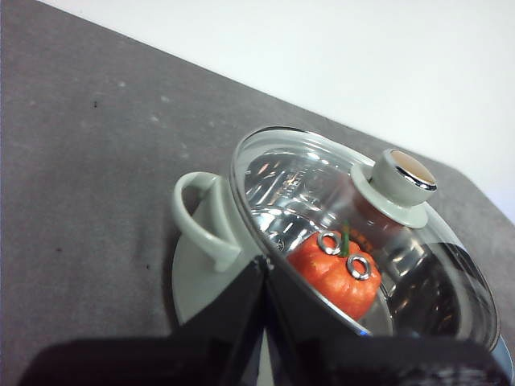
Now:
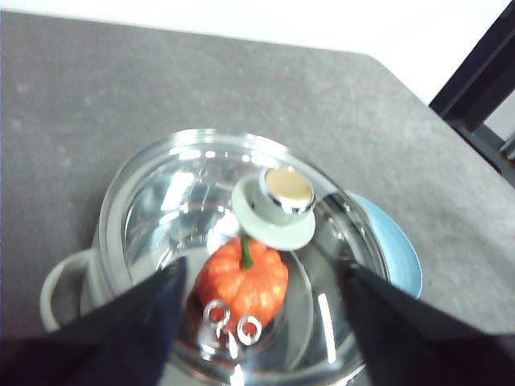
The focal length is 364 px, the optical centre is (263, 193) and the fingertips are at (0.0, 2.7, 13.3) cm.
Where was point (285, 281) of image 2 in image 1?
[377, 285]
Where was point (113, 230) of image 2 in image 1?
[240, 168]
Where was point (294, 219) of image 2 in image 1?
[413, 195]
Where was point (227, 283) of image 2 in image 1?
[321, 259]
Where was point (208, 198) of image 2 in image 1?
[304, 213]
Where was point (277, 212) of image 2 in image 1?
[399, 179]
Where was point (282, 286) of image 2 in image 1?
[374, 287]
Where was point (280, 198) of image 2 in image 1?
[404, 169]
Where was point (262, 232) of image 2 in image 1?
[378, 202]
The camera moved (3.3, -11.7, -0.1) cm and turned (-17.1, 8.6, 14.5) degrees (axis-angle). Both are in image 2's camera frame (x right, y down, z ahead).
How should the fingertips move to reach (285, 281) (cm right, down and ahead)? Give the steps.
Match in image 1: (377, 285)
Lens distortion: small
Corrected for the turn = (377, 285) rotated by (17.1, -8.6, -14.5) degrees = (323, 151)
Shift in y = 151 - 281 = -130 px
Pixels from centre = 151 - 193 = -42 px
Depth = (focal length * move down - pixels from centre * move ahead) / shift = (364 * (-11.7) - (-42) * (-0.1)) / (-130) = (-4258.8 - 4.2) / (-130) = -4263 / (-130) = 32.8 cm
Right of the camera = (x - centre x) * depth / focal length = (285 - 263) * 32.8 / 364 = 2.0 cm
Down from the camera = (y - centre y) * depth / focal length = (281 - 193) * 32.8 / 364 = 7.9 cm
From the fingertips = (right, down, depth) - fingertips = (2.0, 7.9, 32.8) - (0.0, 2.7, 13.3) = (2.0, 5.2, 19.5) cm
Between the fingers? no
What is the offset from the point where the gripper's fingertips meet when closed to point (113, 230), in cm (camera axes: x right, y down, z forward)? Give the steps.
Match in image 1: (240, 168)
Lens distortion: small
Corrected for the turn = (240, 168) rotated by (17.1, -8.6, -14.5) degrees = (160, 67)
Shift in y = 67 - 230 = -163 px
Pixels from centre = 67 - 193 = -126 px
Depth = (focal length * move down - pixels from centre * move ahead) / shift = (364 * (-11.7) - (-126) * (-0.1)) / (-163) = (-4258.8 - 12.6) / (-163) = -4271.4 / (-163) = 26.2 cm
Right of the camera = (x - centre x) * depth / focal length = (113 - 263) * 26.2 / 364 = -10.8 cm
Down from the camera = (y - centre y) * depth / focal length = (230 - 193) * 26.2 / 364 = 2.7 cm
From the fingertips = (right, down, depth) - fingertips = (-10.8, 2.7, 26.2) - (0.0, 2.7, 13.3) = (-10.8, 0.0, 12.9) cm
Between the fingers? no
